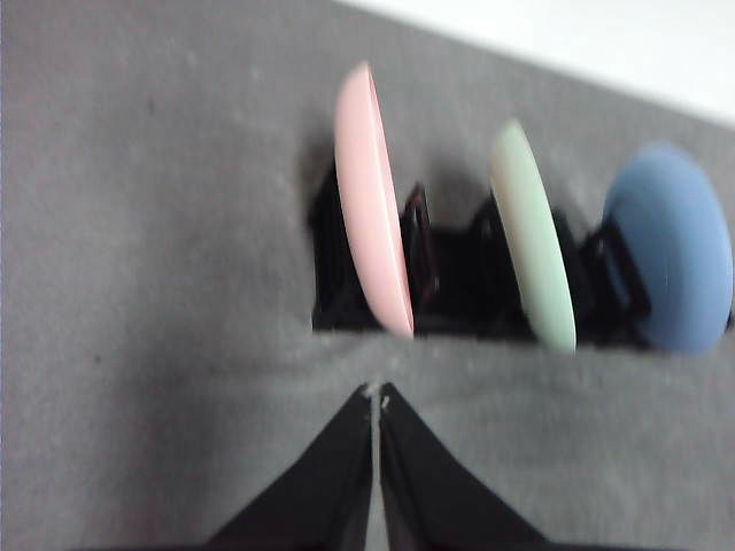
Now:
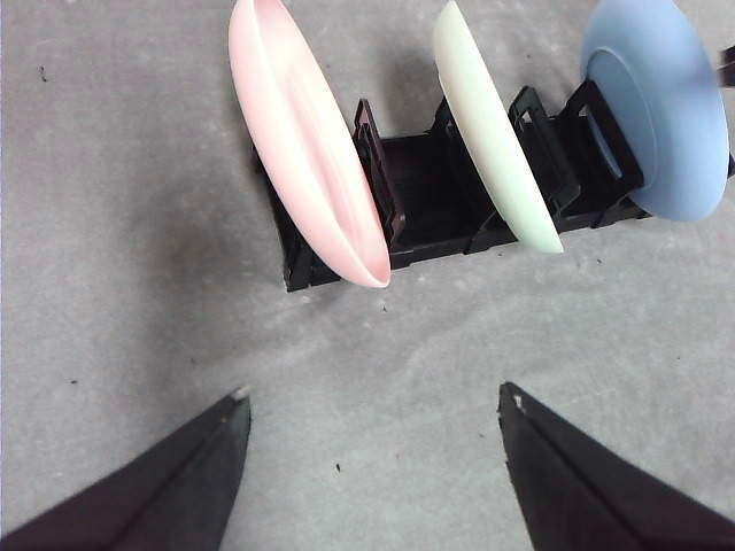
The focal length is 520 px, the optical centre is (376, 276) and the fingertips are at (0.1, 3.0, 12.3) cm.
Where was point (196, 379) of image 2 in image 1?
[210, 386]
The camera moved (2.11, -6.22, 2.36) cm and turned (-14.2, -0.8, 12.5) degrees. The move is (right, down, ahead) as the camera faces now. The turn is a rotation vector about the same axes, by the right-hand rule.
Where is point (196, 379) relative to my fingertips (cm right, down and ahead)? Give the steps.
In image 1: (210, 386)
Lens distortion: small
With the camera's turn undone = (210, 386) rotated by (14.2, 0.8, -12.5) degrees = (236, 288)
Shift in y = 288 - 379 = -91 px
Pixels from centre = 288 - 276 = 12 px
Depth = (focal length × move down - pixels from centre × move ahead) / shift = (520 × (-6.22) - 12 × 2.36) / (-91) = (-3234.4 - 28.32) / (-91) = -3262.72 / (-91) = 35.9 cm
Right of the camera = (x - centre x) × depth / focal length = (196 - 376) × 35.9 / 520 = -12.4 cm
Down from the camera = (y - centre y) × depth / focal length = (379 - 276) × 35.9 / 520 = 7.1 cm
From the fingertips = (right, down, depth) - fingertips = (-12.4, 7.1, 35.9) - (0.1, 3.0, 12.3) = (-12.5, 4.1, 23.6) cm
Is that point where the fingertips would close? no
